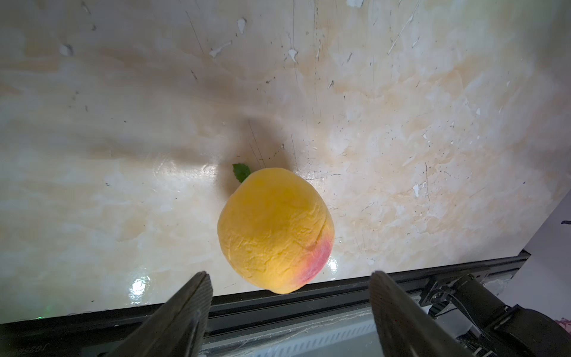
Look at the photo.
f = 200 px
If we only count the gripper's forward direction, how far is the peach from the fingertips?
1.9cm
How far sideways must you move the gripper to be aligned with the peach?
0.6cm to the left
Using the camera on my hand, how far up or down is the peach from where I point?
1.5cm up
